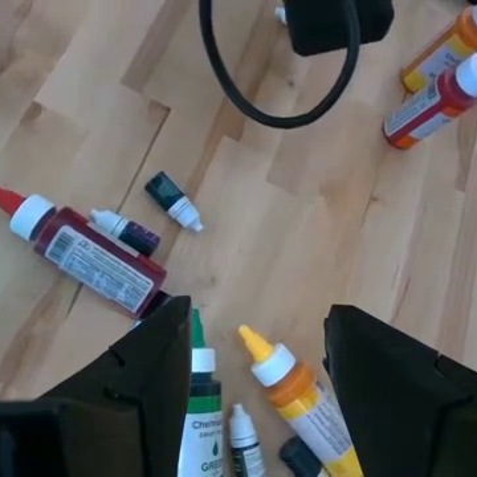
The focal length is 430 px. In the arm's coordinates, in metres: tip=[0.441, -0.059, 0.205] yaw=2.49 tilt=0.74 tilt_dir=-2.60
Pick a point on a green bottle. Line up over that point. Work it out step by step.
Green bottle: at (202, 444)
Spot straight below the gripper: (150, 362)
Error right in the image ≈ 0.026 m
Error up in the image ≈ -0.048 m
Image right, in the arm's axes = (cos(yaw), sin(yaw)) = (cos(2.49), sin(2.49)) = (-0.795, 0.606)
Image up, in the arm's axes = (-sin(yaw), cos(yaw)) = (-0.606, -0.795)
Move = error right * image right + error up * image up = 0.026 * (-0.795, 0.606) + (-0.048) * (-0.606, -0.795) = (0.008, 0.054) m
Goal = tip + move = (0.441, -0.059) + (0.008, 0.054) = (0.449, -0.005) m
Distance to move = sqrt(0.008^2 + 0.054^2) = 0.055 m
Lined up to begin with (within 0.02 m)? 0.055 >= 0.02, so no
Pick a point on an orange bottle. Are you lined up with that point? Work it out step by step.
Orange bottle: at (302, 399)
Spot straight below the gripper: (150, 362)
Error right in the image ≈ 0.090 m
Error up in the image ≈ -0.024 m
Image right, in the arm's axes = (cos(yaw), sin(yaw)) = (cos(2.49), sin(2.49)) = (-0.795, 0.606)
Image up, in the arm's axes = (-sin(yaw), cos(yaw)) = (-0.606, -0.795)
Move = error right * image right + error up * image up = 0.090 * (-0.795, 0.606) + (-0.024) * (-0.606, -0.795) = (-0.057, 0.074) m
Goal = tip + move = (0.441, -0.059) + (-0.057, 0.074) = (0.384, 0.015) m
Distance to move = sqrt((-0.057)^2 + 0.074^2) = 0.093 m
Lined up (within 0.02 m)? 0.093 >= 0.02, so no
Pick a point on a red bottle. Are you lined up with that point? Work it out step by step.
Red bottle: at (93, 257)
Spot straight below the gripper: (150, 362)
Error right in the image ≈ -0.042 m
Error up in the image ≈ 0.056 m
Image right, in the arm's axes = (cos(yaw), sin(yaw)) = (cos(2.49), sin(2.49)) = (-0.795, 0.606)
Image up, in the arm's axes = (-sin(yaw), cos(yaw)) = (-0.606, -0.795)
Move = error right * image right + error up * image up = -0.042 * (-0.795, 0.606) + 0.056 * (-0.606, -0.795) = (-0.001, -0.070) m
Goal = tip + move = (0.441, -0.059) + (-0.001, -0.070) = (0.440, -0.129) m
Distance to move = sqrt((-0.001)^2 + (-0.070)^2) = 0.070 m
Lined up (within 0.02 m)? 0.070 >= 0.02, so no
